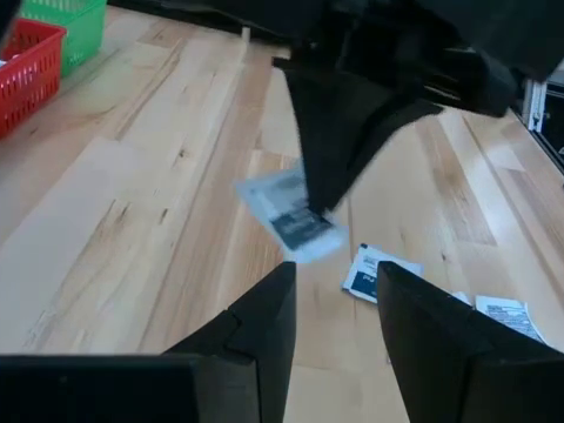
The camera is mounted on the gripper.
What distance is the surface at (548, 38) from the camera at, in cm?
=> ~12.1cm
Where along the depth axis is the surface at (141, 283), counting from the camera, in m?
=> ~0.232m
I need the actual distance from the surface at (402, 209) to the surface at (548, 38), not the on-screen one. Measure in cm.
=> ~21.6cm
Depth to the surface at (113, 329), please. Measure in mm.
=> ~208mm
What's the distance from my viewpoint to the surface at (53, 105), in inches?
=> ~13.9in
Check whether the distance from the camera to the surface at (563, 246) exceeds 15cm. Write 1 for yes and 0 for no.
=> 1
